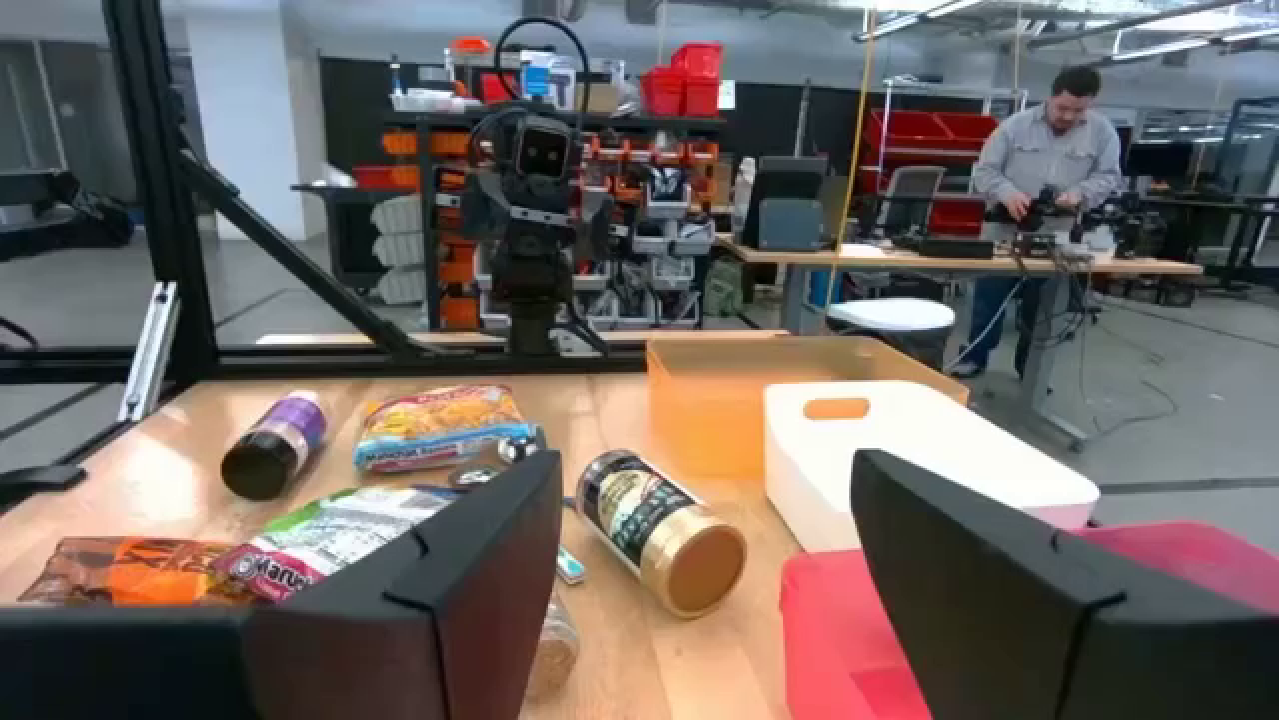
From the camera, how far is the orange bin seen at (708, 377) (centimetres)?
68.7
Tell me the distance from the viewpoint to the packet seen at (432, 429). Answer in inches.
20.1
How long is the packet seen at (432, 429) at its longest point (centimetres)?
12.1
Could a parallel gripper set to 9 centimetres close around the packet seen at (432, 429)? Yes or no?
Yes
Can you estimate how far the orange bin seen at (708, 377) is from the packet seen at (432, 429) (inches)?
11.7
